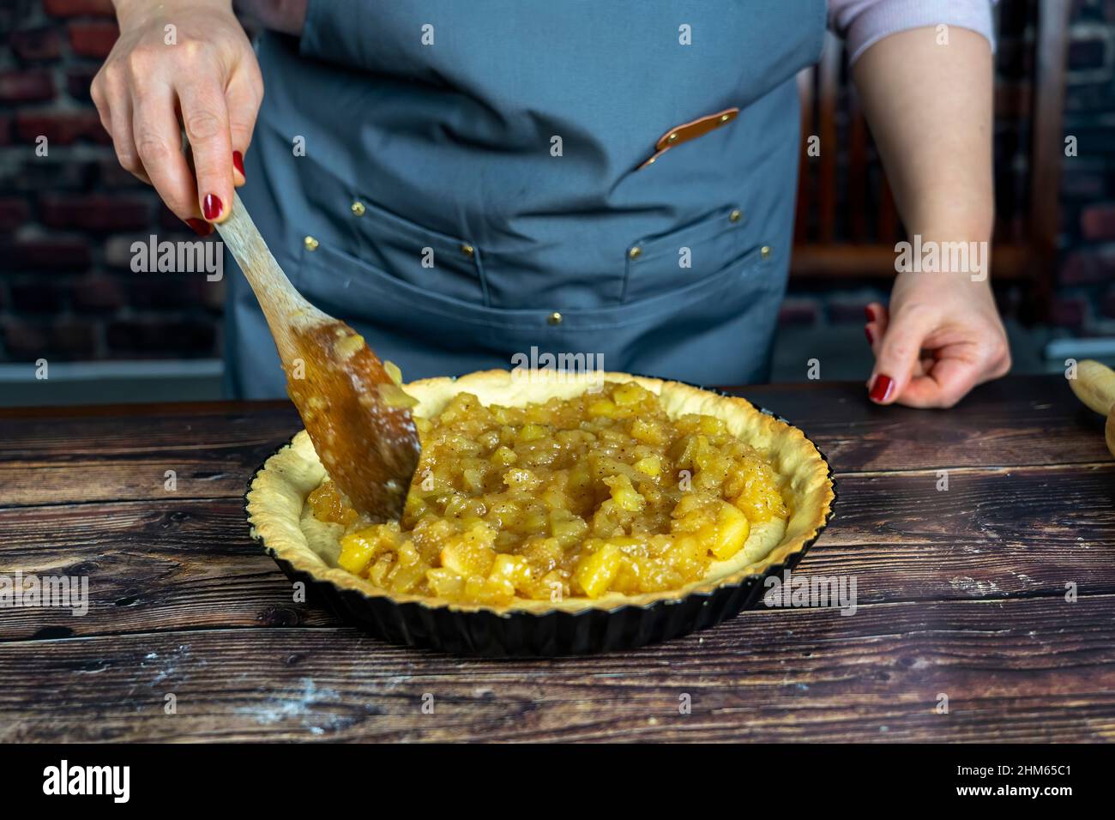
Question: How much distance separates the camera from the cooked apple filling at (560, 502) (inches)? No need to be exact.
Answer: about 28 inches

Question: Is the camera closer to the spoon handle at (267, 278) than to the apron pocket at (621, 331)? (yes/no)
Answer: yes

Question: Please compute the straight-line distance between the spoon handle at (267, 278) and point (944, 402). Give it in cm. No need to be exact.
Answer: about 40 centimeters

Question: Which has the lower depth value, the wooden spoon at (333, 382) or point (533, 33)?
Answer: the wooden spoon at (333, 382)

